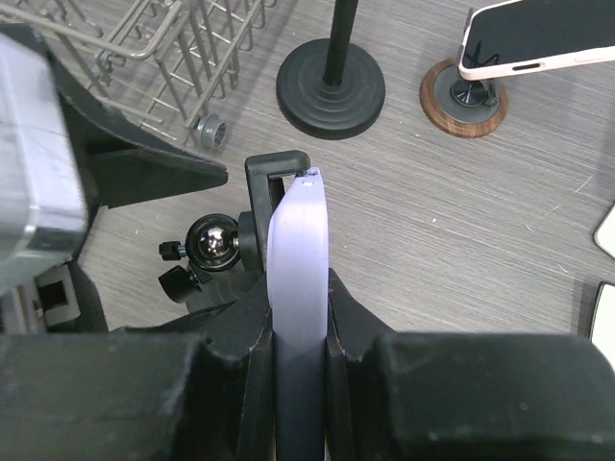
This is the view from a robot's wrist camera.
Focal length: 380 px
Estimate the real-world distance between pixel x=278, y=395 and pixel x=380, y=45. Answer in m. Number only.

0.410

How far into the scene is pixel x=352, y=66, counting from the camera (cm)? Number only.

37.6

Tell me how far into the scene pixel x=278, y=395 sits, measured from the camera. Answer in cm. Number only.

8.4

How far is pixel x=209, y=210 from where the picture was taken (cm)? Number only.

35.1

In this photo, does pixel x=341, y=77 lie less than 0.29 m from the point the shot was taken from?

no

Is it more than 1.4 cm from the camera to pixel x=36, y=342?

yes

